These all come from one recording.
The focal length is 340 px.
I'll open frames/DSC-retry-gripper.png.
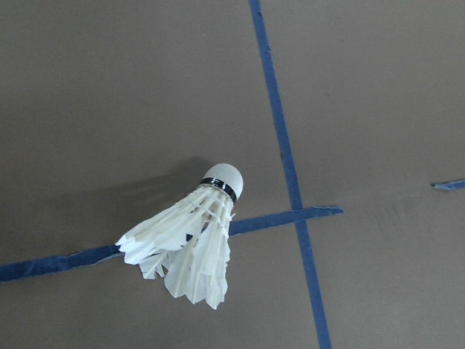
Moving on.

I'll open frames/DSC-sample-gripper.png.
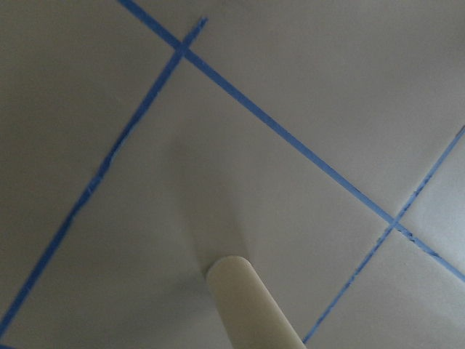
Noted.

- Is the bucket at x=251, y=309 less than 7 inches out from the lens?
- No.
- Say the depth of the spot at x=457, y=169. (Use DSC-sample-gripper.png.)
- 21.3 inches or so.
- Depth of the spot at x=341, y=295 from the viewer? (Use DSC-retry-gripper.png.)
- Estimated at 10.5 inches.
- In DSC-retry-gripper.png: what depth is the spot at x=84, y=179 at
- The spot at x=84, y=179 sits about 8.4 inches away.
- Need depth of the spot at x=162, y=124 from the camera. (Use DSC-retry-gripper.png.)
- Roughly 9.3 inches from the viewpoint.
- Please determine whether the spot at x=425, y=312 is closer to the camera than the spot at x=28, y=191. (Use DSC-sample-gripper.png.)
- No.
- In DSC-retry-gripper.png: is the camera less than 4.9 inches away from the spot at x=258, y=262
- No.
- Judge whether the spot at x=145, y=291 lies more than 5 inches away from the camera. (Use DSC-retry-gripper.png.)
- Yes.
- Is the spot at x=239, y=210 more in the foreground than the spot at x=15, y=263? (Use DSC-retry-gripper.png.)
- No.
